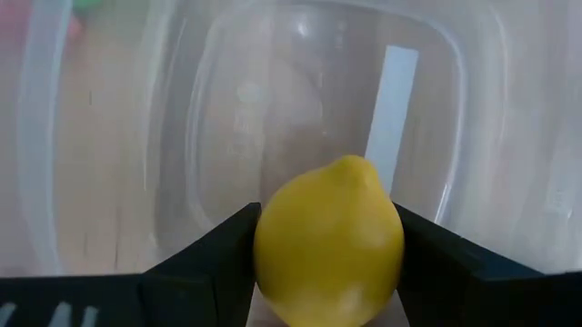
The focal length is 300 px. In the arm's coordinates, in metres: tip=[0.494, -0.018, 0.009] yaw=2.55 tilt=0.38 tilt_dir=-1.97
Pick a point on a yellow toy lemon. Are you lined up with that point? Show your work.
Yellow toy lemon: at (329, 240)
Spot straight below the gripper: (325, 215)
Error right in the image ≈ 0.001 m
Error up in the image ≈ -0.001 m
Image right, in the arm's axes = (cos(yaw), sin(yaw)) = (cos(2.55), sin(2.55)) = (-0.830, 0.558)
Image up, in the arm's axes = (-sin(yaw), cos(yaw)) = (-0.558, -0.830)
Move = error right * image right + error up * image up = 0.001 * (-0.830, 0.558) + (-0.001) * (-0.558, -0.830) = (0.000, 0.001) m
New position = tip + move = (0.494, -0.018) + (0.000, 0.001) = (0.494, -0.017) m
Length of the move = sqrt(0.000^2 + 0.001^2) = 0.001 m
Lined up (within 0.02 m)? 0.001 < 0.02, so yes
